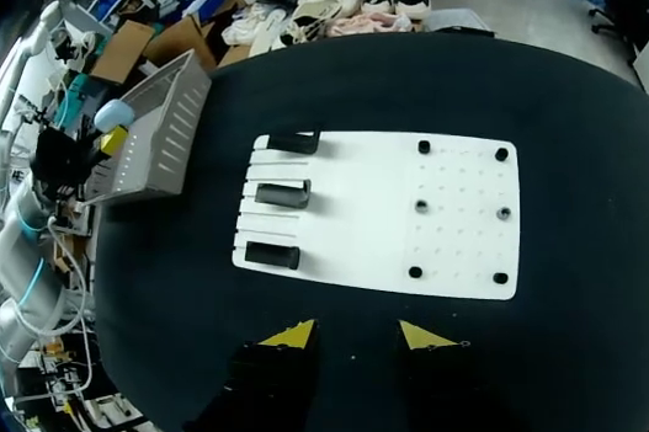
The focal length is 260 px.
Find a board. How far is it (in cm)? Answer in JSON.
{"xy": [451, 236], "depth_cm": 22.6}
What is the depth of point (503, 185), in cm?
22.3
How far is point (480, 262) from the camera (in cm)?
21.6
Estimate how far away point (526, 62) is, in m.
0.246
